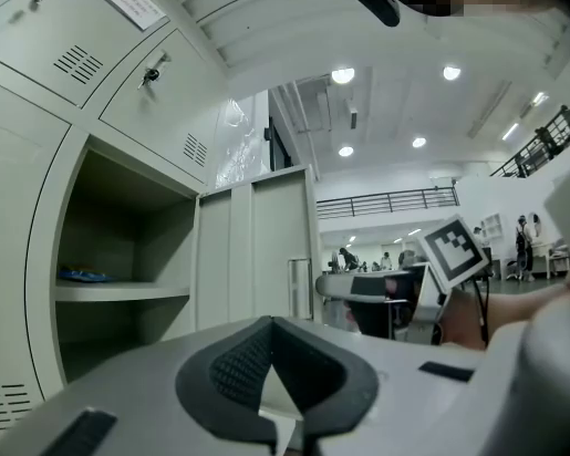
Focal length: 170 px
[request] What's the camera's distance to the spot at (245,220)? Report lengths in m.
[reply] I'd estimate 0.28 m.
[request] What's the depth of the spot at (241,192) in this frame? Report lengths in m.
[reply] The depth is 0.30 m.
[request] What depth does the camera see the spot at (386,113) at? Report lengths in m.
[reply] Approximately 3.96 m.
